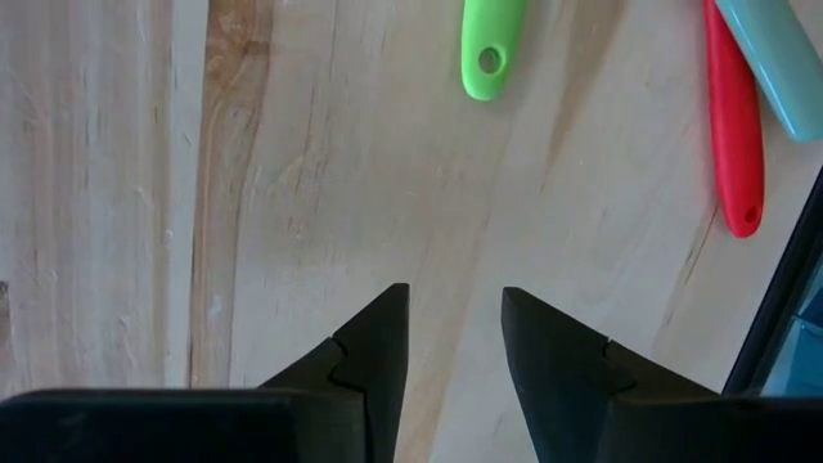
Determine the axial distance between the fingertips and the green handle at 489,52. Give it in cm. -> 2.8
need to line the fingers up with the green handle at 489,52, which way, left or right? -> right
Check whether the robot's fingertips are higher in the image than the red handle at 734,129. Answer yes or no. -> no
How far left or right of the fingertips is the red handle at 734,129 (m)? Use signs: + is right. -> +0.100
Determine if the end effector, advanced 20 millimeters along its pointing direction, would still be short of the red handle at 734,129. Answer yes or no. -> yes
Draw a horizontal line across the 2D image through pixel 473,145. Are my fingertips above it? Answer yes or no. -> no
